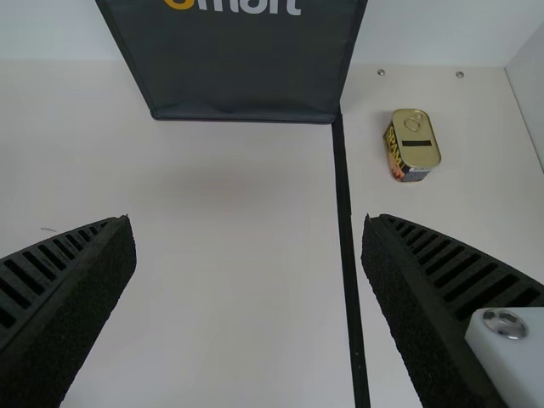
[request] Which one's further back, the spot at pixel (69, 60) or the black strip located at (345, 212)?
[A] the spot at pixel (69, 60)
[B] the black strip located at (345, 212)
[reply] A
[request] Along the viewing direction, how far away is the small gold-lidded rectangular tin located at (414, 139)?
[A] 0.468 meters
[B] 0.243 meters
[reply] A
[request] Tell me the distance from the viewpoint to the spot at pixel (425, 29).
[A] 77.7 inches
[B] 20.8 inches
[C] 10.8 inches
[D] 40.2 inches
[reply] B
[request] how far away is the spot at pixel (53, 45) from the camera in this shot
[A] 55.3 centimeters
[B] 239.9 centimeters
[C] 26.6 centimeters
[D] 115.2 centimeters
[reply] A
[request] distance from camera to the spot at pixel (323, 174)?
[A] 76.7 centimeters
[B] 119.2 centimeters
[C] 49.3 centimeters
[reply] C
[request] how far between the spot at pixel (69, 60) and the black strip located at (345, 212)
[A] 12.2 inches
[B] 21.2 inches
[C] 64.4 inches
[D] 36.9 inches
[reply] B
